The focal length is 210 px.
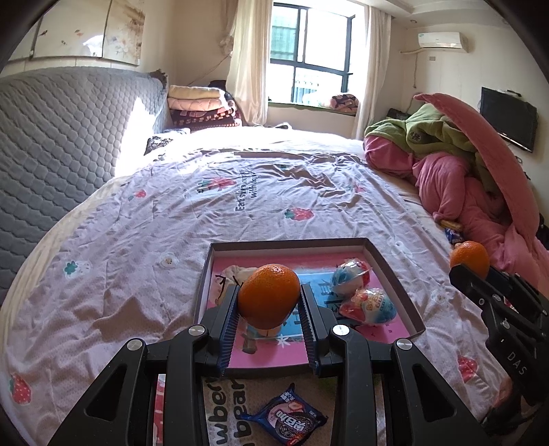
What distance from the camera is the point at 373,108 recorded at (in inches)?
90.50

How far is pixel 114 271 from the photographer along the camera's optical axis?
306mm

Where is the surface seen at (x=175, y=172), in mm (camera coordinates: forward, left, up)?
(672, 338, 222)

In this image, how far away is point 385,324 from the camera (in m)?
0.257

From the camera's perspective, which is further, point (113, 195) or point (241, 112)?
point (241, 112)

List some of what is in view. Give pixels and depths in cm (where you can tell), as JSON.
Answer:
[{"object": "orange", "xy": [268, 296], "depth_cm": 10.1}, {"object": "wall-mounted television", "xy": [508, 118]}, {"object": "tray", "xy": [395, 274]}, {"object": "air conditioner", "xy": [443, 39]}]

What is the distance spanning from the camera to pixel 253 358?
8.88 inches

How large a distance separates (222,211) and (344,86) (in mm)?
3646

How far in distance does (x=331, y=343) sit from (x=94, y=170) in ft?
3.135

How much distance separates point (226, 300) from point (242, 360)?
0.566 ft

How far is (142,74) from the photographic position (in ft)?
3.324

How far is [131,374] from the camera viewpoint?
0.047 metres

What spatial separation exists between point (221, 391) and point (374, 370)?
0.661ft

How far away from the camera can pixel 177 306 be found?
0.284 metres

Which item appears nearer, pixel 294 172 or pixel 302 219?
pixel 302 219

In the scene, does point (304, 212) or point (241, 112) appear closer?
point (304, 212)

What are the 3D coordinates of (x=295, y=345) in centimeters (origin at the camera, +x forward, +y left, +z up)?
(24.2, -3.1, -14.0)

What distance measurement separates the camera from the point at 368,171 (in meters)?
0.787
